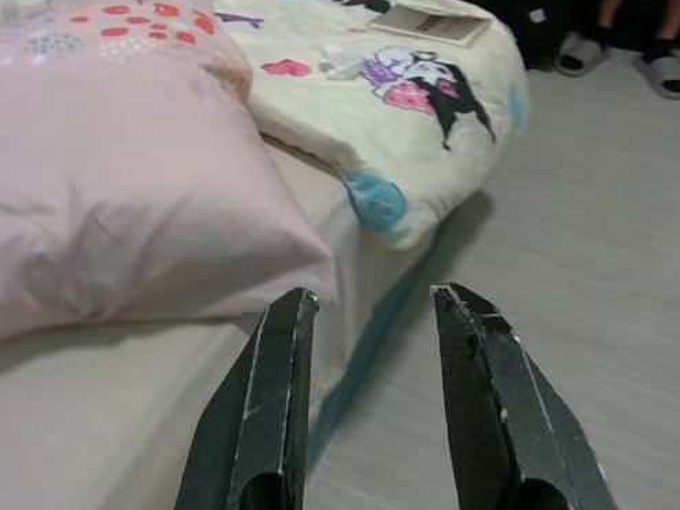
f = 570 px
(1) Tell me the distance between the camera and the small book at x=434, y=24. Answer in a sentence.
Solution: From the lens, the small book at x=434, y=24 is about 1073mm away.
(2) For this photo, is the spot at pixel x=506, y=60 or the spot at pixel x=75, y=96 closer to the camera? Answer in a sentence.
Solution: Comparing the spot at pixel x=506, y=60 with the spot at pixel x=75, y=96, the nearer to the camera is the spot at pixel x=75, y=96.
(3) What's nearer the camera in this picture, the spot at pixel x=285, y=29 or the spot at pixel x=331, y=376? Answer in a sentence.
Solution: Between the spot at pixel x=285, y=29 and the spot at pixel x=331, y=376, the one that comes first in depth is the spot at pixel x=331, y=376.
